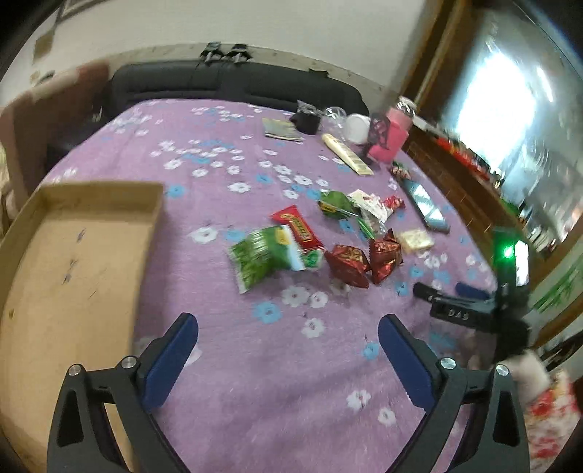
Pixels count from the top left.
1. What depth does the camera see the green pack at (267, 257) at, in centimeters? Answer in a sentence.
I'd say 18 centimetres.
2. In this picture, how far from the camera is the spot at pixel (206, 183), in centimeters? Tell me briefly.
Looks like 27 centimetres.
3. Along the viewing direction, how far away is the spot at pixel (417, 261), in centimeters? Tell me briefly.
Somewhere near 28 centimetres.
